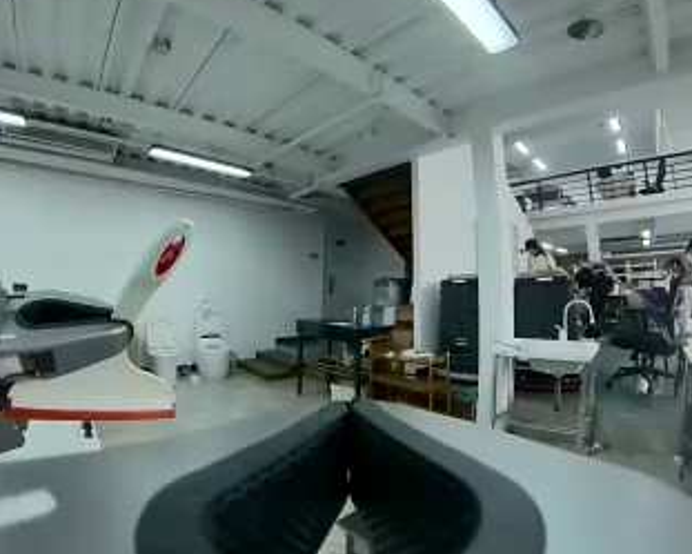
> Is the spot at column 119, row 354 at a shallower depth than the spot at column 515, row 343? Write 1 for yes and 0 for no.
1
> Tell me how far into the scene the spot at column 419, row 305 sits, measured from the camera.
~342cm
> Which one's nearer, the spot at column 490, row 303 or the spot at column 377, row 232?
the spot at column 490, row 303
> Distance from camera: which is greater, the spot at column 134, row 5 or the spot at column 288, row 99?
the spot at column 288, row 99
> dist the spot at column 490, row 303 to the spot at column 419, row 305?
~88cm
